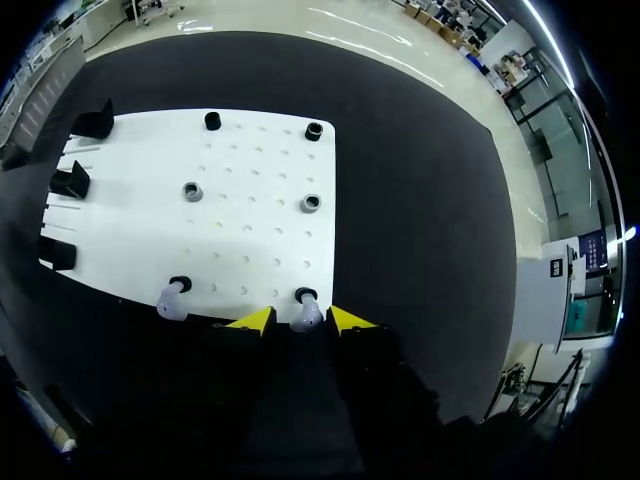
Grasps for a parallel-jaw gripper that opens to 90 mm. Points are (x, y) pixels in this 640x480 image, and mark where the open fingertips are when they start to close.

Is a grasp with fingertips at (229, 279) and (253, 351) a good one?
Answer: No

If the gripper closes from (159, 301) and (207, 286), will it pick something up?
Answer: Yes

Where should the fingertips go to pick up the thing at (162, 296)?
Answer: [[149, 311], [218, 278]]

